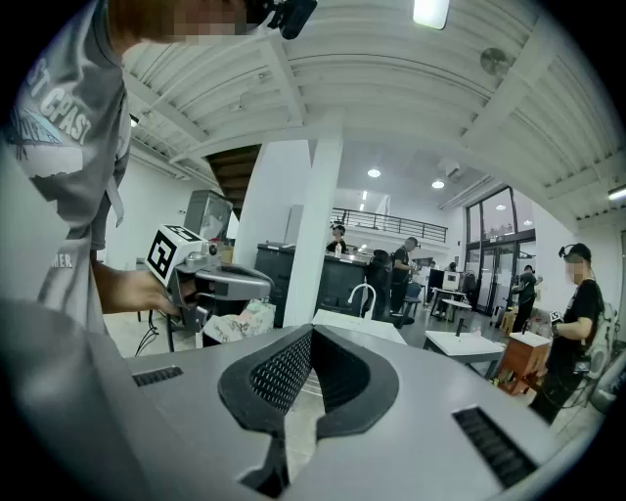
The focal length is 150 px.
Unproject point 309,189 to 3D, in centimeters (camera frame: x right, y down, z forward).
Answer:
(-4.3, -52.2, 121.6)

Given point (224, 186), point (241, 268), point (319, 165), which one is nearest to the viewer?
point (241, 268)

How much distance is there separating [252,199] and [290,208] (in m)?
1.081

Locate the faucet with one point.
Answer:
(372,296)

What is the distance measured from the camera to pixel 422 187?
5.293m

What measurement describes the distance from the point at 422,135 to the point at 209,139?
2719mm

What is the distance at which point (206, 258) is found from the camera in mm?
192

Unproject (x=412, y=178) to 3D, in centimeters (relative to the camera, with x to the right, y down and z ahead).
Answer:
(394.7, -289.8, 501.0)

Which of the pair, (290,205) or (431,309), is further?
(431,309)

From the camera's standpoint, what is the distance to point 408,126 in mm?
1089

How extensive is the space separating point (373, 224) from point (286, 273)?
240.46 inches

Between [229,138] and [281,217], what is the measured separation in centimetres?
141.7

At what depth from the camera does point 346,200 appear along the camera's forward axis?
686.6 centimetres

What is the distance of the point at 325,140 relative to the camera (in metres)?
1.228

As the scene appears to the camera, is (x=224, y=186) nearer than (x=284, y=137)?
No

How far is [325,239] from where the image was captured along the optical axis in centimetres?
119.8

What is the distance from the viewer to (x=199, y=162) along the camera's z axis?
214.0 centimetres

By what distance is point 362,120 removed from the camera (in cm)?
117.7
